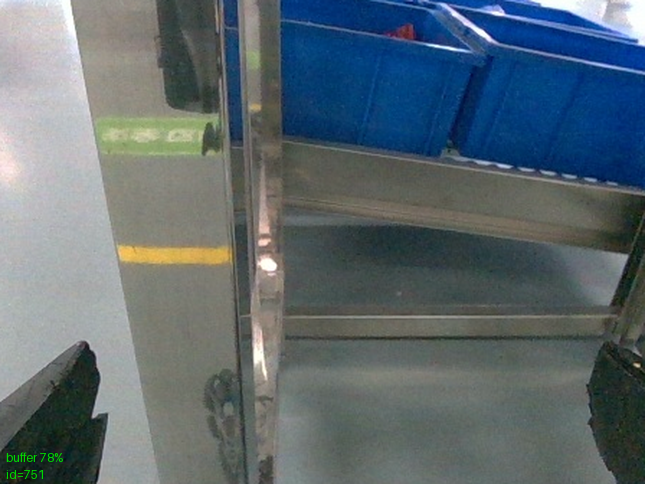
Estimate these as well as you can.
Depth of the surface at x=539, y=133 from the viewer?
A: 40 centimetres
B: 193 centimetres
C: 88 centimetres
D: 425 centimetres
C
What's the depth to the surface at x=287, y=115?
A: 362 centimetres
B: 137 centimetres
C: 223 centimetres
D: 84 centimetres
D
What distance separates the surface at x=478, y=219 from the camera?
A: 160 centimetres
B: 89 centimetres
B
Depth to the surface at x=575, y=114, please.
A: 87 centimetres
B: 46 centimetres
A
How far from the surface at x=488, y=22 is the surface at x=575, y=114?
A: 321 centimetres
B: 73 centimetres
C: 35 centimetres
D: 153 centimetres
C
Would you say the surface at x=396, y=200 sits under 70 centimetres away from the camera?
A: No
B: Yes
A
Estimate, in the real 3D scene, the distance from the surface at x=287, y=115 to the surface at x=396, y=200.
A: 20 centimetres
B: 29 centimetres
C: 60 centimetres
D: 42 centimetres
A
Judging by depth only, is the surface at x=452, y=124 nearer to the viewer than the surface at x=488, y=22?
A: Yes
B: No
A
